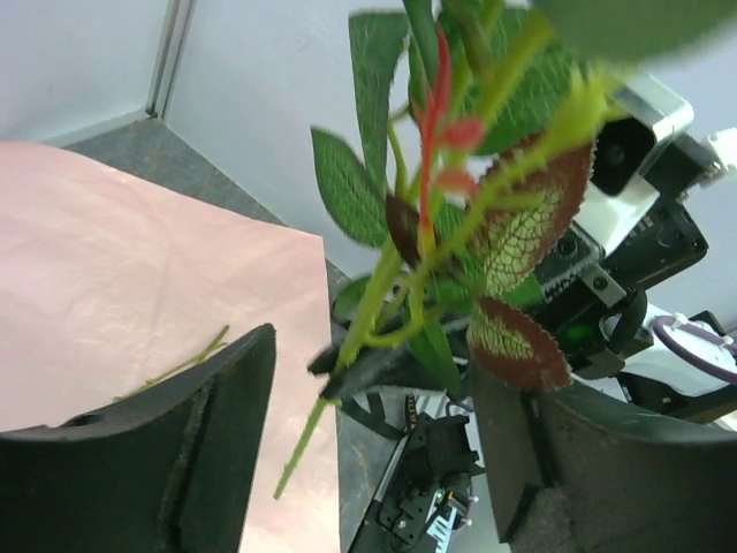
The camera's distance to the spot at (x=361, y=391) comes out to 7 in.
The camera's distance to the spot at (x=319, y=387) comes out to 27 in.
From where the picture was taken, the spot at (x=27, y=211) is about 24 in away.
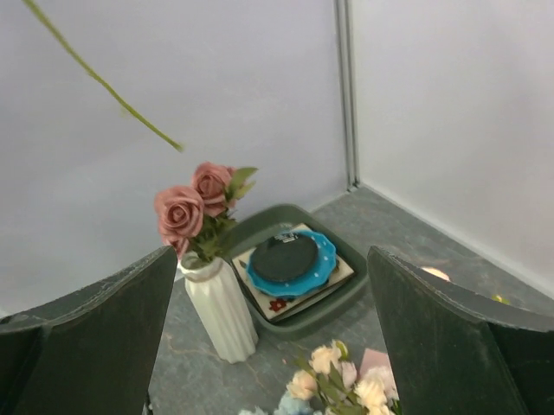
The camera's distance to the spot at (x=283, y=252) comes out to 29 in.
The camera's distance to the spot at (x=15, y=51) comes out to 22 in.
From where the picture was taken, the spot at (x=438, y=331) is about 3 in away.
